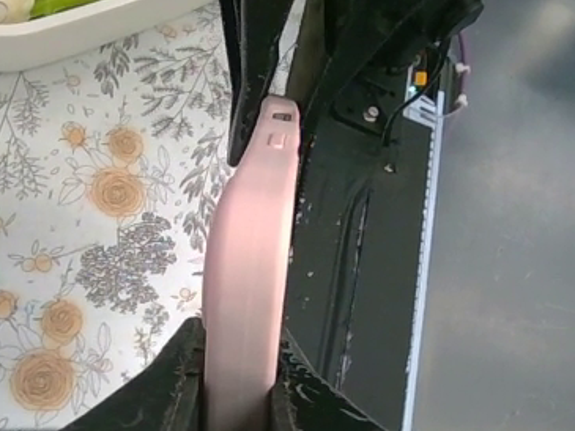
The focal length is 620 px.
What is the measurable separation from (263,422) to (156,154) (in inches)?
15.58

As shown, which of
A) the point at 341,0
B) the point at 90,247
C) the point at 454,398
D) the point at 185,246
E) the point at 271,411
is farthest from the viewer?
the point at 454,398

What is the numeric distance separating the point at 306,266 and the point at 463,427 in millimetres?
183

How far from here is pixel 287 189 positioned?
108 mm

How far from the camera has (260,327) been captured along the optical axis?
0.102 metres

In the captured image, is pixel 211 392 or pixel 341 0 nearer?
pixel 211 392

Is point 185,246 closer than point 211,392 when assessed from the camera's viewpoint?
No

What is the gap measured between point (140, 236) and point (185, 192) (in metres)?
0.053

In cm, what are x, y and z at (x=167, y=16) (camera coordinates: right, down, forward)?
(-10.0, -16.5, 51.6)

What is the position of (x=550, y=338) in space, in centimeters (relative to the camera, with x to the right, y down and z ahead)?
(24.1, 11.4, 57.6)

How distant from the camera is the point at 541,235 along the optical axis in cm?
62.3

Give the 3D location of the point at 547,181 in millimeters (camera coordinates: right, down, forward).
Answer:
(267, -34, 657)

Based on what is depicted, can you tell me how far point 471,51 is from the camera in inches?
27.09

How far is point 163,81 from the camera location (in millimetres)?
508

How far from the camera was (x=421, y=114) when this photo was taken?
61.6 cm

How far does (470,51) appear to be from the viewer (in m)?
0.687

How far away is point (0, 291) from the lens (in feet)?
1.277

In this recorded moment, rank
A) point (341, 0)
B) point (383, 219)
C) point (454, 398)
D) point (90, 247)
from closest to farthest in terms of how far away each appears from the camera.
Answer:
point (341, 0) → point (90, 247) → point (454, 398) → point (383, 219)

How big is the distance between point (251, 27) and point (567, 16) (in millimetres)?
719

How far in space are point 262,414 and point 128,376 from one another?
32.5 centimetres

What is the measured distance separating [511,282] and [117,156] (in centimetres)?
37.2

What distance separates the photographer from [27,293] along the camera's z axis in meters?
0.396

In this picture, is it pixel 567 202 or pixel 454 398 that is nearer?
pixel 454 398
